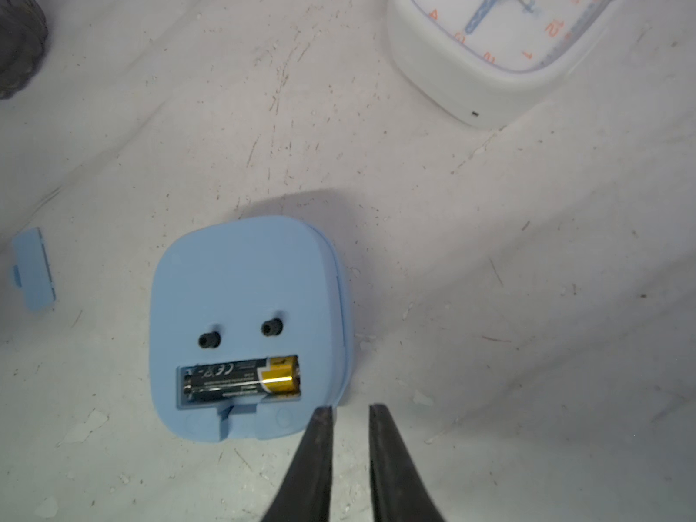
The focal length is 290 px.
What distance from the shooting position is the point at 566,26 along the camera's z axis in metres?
0.126

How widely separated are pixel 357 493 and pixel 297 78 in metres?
0.221

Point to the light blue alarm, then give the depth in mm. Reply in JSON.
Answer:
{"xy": [243, 289], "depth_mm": 129}

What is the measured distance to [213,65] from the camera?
0.201 metres

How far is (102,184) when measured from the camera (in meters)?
0.206

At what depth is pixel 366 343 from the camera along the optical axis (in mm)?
153

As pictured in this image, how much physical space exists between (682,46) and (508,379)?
0.175 metres

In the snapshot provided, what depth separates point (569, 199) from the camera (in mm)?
143

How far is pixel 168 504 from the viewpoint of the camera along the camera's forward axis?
0.164 metres

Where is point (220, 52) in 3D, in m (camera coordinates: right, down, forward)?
(-0.089, -0.136, 0.201)

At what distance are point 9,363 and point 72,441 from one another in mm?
76

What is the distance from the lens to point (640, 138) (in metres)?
0.140

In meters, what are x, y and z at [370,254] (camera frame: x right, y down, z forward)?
(0.012, -0.004, 0.159)

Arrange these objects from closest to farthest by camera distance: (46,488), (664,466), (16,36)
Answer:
(664,466) → (46,488) → (16,36)

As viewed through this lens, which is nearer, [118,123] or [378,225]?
[378,225]

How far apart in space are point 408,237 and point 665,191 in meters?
0.119

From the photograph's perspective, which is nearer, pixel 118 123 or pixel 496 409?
pixel 496 409

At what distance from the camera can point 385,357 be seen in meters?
0.150
